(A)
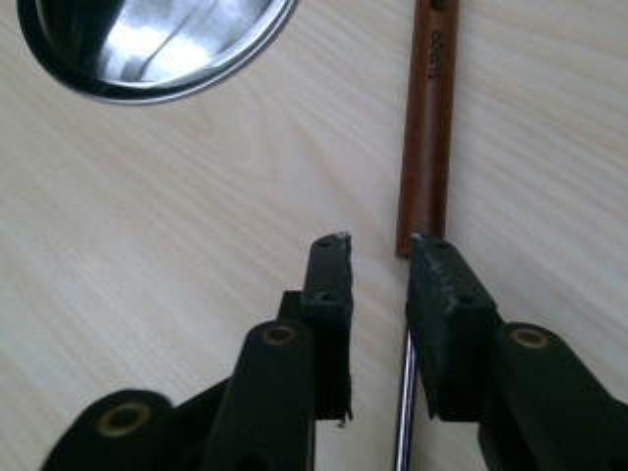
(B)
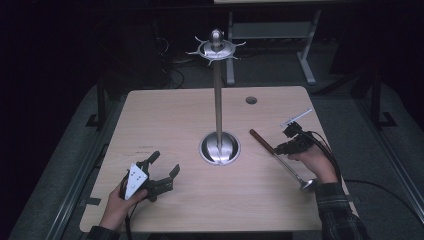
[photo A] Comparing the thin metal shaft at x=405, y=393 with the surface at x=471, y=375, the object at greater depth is the thin metal shaft at x=405, y=393.
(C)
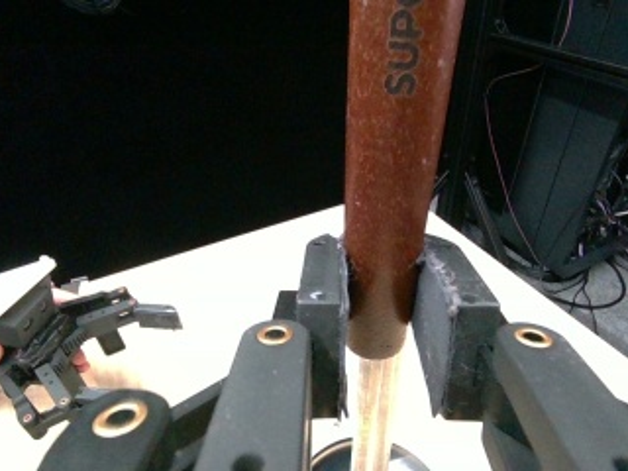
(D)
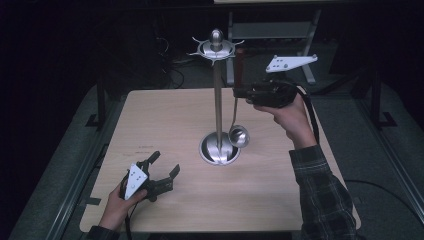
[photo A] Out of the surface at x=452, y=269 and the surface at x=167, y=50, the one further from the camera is the surface at x=167, y=50.
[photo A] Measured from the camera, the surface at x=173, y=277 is 17.9 cm away.
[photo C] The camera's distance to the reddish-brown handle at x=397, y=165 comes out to 7.6 cm.
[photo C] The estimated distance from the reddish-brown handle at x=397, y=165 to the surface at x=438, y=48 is 2.0 cm.
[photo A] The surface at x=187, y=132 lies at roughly 19.2 cm from the camera.
